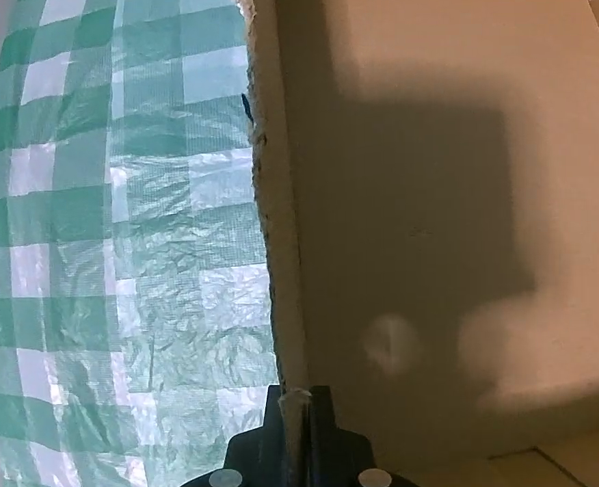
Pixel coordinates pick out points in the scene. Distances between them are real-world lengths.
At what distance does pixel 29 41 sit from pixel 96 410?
9.37 inches

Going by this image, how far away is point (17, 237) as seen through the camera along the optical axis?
203mm

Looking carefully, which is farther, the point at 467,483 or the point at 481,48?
the point at 481,48

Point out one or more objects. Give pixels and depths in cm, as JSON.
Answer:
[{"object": "empty cardboard box", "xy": [468, 156], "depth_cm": 20.0}, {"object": "green checked cloth", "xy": [105, 211], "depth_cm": 20.3}]

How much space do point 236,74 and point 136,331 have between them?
14.2 centimetres

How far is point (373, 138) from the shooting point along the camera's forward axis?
0.201 meters

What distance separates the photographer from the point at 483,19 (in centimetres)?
20.6

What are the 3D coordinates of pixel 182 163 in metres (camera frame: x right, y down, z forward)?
(-0.059, -0.041, 0.204)

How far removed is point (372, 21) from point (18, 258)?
0.239 meters

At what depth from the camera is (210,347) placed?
19.7 centimetres

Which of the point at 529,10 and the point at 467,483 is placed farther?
the point at 529,10

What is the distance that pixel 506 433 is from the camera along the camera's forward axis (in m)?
0.188

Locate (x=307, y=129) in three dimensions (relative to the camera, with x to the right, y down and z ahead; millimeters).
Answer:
(4, -56, 202)

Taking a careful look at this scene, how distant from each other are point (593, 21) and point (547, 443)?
0.275m

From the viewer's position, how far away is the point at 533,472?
6.40 inches

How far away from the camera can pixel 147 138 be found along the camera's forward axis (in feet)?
0.673

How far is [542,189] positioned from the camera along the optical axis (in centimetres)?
19.8
